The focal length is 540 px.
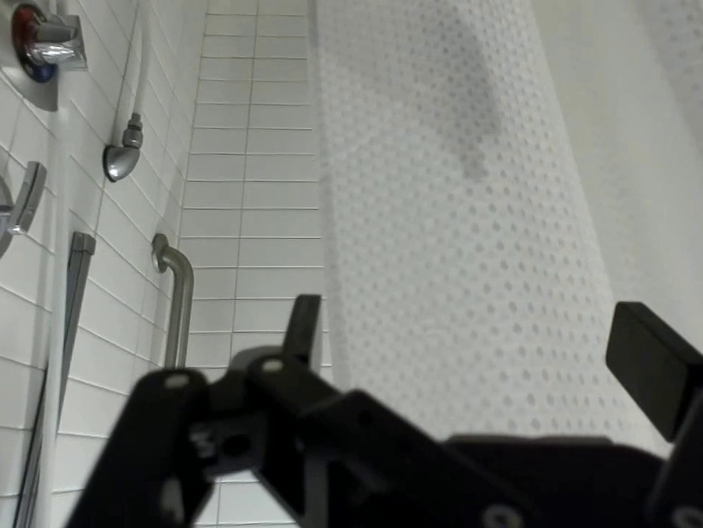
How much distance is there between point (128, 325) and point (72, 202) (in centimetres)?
27.0

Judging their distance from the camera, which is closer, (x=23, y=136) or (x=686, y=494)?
(x=686, y=494)

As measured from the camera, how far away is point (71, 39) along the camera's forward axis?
680mm

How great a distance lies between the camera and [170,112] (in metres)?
1.24

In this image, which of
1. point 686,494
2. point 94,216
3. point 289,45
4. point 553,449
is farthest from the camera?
point 289,45

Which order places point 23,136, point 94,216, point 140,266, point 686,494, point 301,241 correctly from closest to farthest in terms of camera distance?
point 686,494, point 23,136, point 94,216, point 140,266, point 301,241

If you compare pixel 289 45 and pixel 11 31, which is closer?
pixel 11 31

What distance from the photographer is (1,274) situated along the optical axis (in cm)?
62.8

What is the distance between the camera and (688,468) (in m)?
0.08

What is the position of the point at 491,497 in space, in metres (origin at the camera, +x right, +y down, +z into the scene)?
(0.019, 0.031, 0.071)

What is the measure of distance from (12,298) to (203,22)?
3.807 ft

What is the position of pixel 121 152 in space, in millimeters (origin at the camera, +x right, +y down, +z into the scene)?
(-388, -189, 922)

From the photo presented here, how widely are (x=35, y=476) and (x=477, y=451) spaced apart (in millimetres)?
745

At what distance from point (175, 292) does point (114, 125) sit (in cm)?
33.9

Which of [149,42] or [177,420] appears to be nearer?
[177,420]

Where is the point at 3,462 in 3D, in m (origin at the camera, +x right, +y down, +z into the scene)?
(-0.394, 0.225, 0.624)

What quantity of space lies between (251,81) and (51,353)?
0.99 metres

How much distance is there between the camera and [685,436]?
0.285ft

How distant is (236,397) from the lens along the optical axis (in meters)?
0.11

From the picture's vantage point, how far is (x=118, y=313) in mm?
936

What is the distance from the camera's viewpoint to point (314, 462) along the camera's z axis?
9.5 centimetres

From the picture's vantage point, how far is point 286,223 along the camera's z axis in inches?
49.48

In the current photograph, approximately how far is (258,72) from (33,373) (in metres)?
1.03
